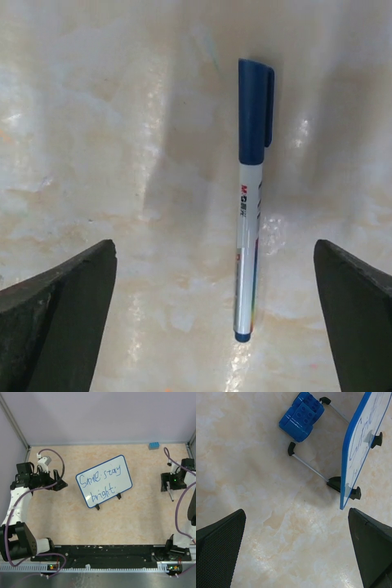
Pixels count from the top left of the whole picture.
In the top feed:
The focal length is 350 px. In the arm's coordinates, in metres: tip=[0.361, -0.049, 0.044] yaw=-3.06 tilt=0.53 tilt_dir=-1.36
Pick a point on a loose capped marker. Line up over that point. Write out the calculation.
Loose capped marker: at (251, 205)
Spot straight below the gripper: (220, 221)
Gap right in the picture ≈ 0.014 m
Gap up in the picture ≈ 0.012 m
Picture right, in the arm's axes = (cos(yaw), sin(yaw)) = (cos(-3.06), sin(-3.06)) = (-0.997, -0.082)
Picture up, in the arm's axes = (-sin(yaw), cos(yaw)) = (0.082, -0.997)
Move = gap right * picture right + gap up * picture up = 0.014 * (-0.997, -0.082) + 0.012 * (0.082, -0.997) = (-0.013, -0.013) m
New position = tip + move = (0.361, -0.049) + (-0.013, -0.013) = (0.348, -0.062) m
Distance to move = sqrt((-0.013)^2 + (-0.013)^2) = 0.018 m
Already lined up (within 0.02 m)? 0.018 < 0.02, so yes
